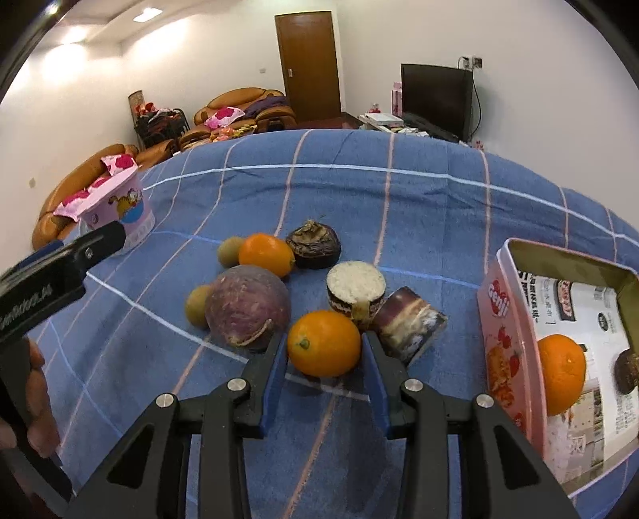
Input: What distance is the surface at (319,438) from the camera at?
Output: 10.1 cm.
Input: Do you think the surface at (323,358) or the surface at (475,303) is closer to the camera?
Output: The surface at (323,358).
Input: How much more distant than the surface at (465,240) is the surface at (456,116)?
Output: 86.0 cm.
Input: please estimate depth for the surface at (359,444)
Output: 9.7 cm.
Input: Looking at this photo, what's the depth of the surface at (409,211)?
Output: 18.4 cm.
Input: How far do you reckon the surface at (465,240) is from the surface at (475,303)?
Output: 5.4 cm.
